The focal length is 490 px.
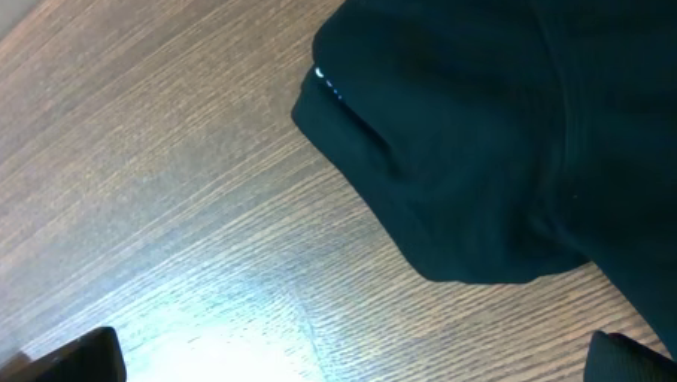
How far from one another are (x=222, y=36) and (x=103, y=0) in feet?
0.38

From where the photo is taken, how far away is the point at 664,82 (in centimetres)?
17.4

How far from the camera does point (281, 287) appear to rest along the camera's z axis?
0.25 m

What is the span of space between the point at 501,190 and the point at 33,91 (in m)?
0.34

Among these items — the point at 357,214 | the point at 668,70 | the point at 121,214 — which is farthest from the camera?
the point at 121,214

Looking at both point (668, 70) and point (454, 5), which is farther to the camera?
point (454, 5)

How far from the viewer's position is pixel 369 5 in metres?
0.22

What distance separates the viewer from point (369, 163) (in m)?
0.22

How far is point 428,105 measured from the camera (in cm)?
20.2

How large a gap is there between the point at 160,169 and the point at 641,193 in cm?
25.0

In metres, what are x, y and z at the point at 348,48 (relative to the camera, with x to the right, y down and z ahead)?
(0.005, -0.066, 0.222)

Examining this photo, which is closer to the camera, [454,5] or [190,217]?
[454,5]

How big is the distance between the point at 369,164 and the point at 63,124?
0.23 metres

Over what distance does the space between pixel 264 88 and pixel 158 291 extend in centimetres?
13.0

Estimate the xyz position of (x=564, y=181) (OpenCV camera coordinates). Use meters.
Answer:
(0.087, -0.004, 0.181)

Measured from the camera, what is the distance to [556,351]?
0.19 metres

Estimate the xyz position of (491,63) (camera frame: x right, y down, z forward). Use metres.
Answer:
(0.063, -0.052, 0.193)

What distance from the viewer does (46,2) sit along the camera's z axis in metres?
0.37

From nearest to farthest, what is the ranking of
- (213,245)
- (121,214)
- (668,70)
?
(668,70) → (213,245) → (121,214)

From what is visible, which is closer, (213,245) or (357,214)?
(357,214)

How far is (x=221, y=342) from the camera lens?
0.26 meters

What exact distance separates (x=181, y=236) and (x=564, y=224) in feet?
0.66

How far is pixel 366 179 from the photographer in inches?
8.90
